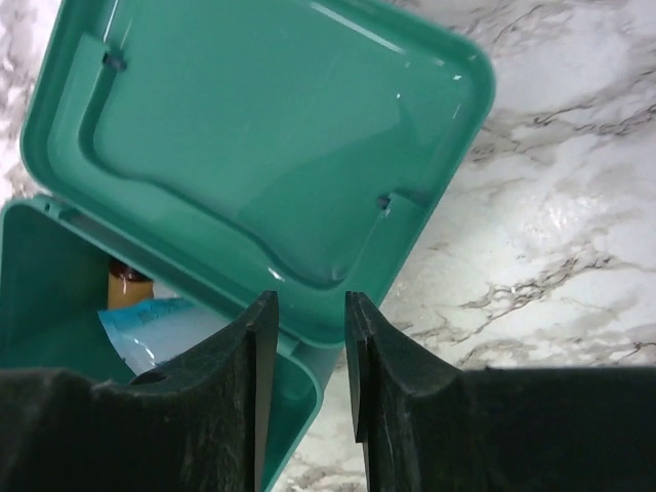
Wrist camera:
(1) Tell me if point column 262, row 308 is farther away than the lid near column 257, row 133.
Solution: No.
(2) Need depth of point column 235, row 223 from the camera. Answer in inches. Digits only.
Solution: 8.8
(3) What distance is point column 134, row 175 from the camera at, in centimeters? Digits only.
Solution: 23.2
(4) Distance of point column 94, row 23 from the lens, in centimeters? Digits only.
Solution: 21.5
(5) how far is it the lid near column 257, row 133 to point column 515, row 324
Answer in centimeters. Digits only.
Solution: 22.2
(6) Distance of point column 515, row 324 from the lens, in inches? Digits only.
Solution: 11.5
